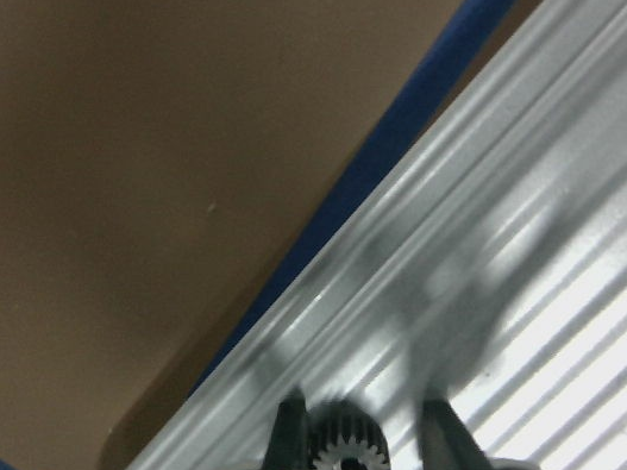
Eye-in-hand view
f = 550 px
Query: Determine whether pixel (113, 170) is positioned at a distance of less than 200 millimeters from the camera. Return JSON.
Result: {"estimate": true}
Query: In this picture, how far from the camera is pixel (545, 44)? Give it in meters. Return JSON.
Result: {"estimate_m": 0.130}
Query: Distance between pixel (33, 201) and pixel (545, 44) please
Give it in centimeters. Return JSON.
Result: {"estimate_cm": 13.6}
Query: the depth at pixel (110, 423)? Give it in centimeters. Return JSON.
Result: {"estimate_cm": 16.0}
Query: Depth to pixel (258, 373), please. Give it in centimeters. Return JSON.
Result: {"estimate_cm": 15.2}
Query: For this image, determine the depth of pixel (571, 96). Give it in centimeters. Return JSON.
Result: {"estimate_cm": 13.2}
